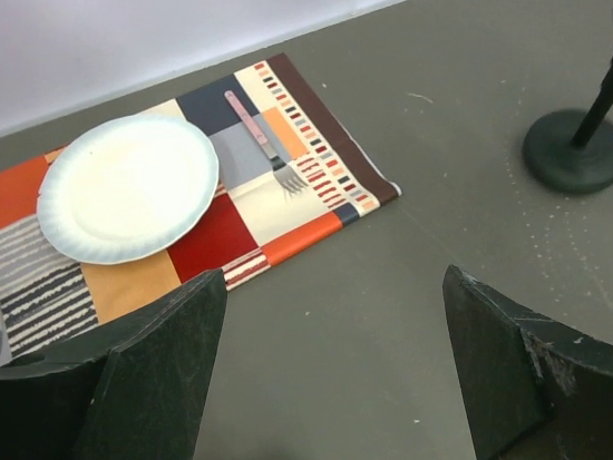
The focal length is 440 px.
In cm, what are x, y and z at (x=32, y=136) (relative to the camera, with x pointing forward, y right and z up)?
(62.3, -38.3, 13.1)

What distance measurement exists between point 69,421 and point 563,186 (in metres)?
0.535

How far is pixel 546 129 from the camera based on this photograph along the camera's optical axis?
1.671 feet

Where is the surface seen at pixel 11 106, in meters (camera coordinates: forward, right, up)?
(0.625, -0.413, 0.174)

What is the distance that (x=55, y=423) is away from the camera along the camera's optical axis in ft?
0.207

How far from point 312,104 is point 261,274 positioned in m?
0.258

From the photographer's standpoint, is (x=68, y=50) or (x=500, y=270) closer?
(x=500, y=270)

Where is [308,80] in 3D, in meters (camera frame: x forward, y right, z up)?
(0.624, 0.003, 0.215)

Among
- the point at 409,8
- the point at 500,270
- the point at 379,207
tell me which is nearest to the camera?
the point at 500,270

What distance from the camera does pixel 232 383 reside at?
0.431 metres

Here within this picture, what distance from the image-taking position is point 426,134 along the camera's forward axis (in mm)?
556

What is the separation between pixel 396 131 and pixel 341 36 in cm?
21.0

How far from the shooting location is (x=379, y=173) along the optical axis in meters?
0.532

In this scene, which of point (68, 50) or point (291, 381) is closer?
point (291, 381)

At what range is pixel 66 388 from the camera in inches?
2.56

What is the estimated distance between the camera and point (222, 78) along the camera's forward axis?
2.097 ft

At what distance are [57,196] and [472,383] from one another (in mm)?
526

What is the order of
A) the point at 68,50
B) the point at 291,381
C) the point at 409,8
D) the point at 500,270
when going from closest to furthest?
the point at 291,381
the point at 500,270
the point at 68,50
the point at 409,8

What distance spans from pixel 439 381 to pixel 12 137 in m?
0.642

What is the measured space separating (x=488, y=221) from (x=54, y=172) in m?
0.512

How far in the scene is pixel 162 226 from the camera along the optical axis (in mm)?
499

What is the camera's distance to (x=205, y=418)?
418 millimetres

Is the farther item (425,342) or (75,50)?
(75,50)
